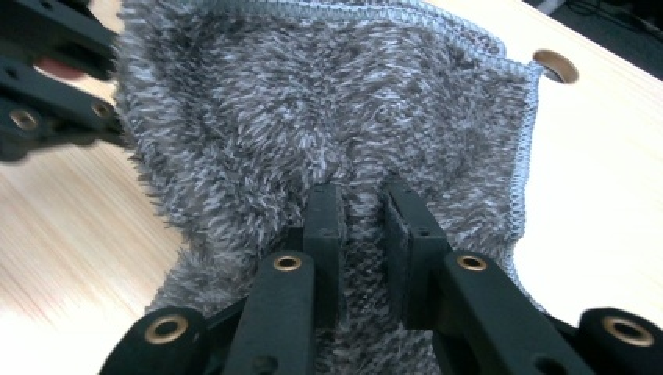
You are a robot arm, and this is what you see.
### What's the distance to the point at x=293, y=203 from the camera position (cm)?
10.1 centimetres

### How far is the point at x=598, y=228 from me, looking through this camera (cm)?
25.8 centimetres

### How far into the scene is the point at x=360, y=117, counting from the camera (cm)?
11.9 centimetres

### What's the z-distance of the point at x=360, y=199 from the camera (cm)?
10.5 centimetres

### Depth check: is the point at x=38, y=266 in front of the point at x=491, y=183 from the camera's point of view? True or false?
false

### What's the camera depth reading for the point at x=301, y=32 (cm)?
12.1 centimetres

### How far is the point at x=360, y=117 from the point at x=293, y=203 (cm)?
4.0 centimetres

